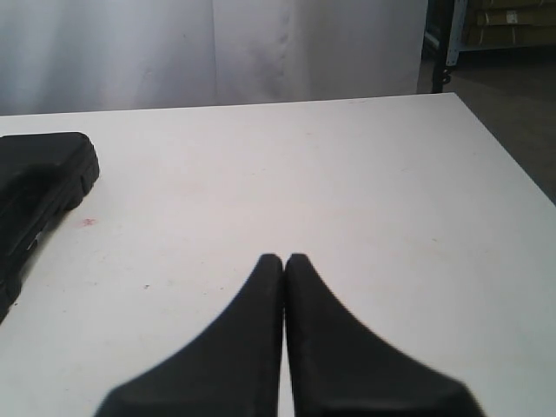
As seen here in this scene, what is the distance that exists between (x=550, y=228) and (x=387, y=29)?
1.747 feet

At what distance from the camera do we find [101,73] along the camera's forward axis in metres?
0.794

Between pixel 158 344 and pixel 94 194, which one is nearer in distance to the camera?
pixel 158 344

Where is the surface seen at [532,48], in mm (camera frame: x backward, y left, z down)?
(-3016, -1786, -995)

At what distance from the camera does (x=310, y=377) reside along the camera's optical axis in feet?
0.197

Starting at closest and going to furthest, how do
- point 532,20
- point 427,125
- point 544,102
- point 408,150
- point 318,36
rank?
point 408,150
point 427,125
point 318,36
point 544,102
point 532,20

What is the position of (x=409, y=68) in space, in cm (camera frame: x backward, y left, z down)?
(-86.0, -26.5, -24.5)

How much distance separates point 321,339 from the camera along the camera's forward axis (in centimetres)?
7.3

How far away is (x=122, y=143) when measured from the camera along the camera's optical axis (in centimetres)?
59.4

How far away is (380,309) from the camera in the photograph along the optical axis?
33.3 cm

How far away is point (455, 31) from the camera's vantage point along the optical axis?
2.771m

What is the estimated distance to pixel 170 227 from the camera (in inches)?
17.07

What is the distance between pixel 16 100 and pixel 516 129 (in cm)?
212.4

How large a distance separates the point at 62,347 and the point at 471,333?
0.982 feet

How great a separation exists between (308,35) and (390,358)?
0.778 m

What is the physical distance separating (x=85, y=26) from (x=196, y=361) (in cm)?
82.3

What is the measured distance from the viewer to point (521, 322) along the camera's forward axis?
317 millimetres

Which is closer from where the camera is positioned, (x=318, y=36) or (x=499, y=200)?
(x=499, y=200)

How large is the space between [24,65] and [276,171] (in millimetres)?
580

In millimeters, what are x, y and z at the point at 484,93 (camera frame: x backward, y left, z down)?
(-2515, -1207, -567)

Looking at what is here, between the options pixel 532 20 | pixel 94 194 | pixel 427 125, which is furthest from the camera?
pixel 532 20

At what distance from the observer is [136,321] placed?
0.337m
